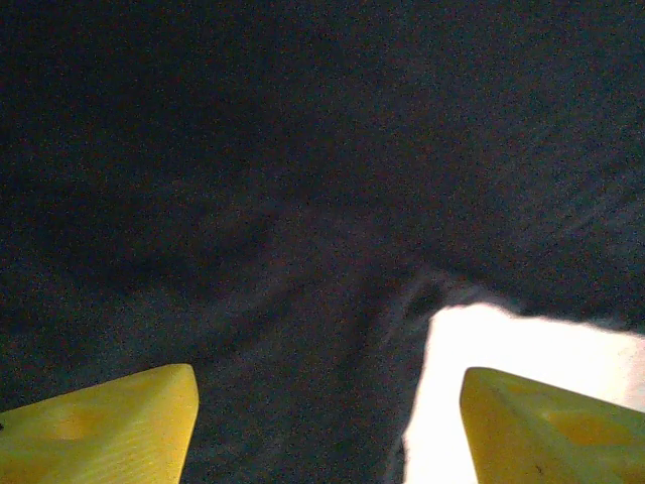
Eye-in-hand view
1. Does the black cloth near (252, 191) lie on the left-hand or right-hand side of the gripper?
left
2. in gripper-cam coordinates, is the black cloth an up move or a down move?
up
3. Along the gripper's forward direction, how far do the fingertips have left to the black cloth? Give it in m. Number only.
0.079
